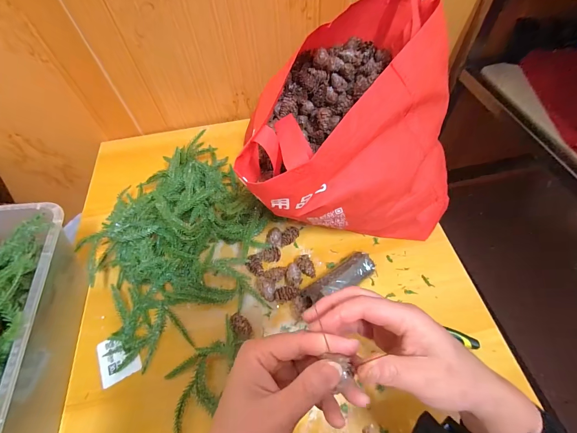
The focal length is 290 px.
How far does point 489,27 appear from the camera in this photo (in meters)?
0.579

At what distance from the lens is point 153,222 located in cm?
43.3

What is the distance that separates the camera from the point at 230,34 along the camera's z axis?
19.99 inches

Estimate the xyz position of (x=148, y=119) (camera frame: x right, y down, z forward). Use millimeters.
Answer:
(-298, -207, 609)

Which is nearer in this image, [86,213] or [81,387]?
[81,387]

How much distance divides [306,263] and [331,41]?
1.318ft

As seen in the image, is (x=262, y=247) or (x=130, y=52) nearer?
(x=262, y=247)

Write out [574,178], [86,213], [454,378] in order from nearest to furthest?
[454,378] → [574,178] → [86,213]

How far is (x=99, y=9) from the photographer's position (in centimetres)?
44.1

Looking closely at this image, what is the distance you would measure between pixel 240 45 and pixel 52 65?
325 mm

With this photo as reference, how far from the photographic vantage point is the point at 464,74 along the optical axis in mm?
636

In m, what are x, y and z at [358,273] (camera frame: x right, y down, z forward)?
(0.098, 0.079, 0.400)

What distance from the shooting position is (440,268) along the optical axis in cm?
42.1

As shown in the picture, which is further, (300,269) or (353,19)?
(353,19)

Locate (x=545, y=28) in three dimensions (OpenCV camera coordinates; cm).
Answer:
(46.5, -34.1, 51.8)

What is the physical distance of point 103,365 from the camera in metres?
0.369

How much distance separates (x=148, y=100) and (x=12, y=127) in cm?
26.4

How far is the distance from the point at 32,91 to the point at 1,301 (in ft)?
1.473

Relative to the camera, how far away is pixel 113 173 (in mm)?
578

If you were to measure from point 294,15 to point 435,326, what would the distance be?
1.745 ft

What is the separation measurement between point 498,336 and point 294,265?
0.909ft

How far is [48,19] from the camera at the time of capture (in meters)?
0.441

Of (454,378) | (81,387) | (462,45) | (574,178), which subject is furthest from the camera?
(462,45)
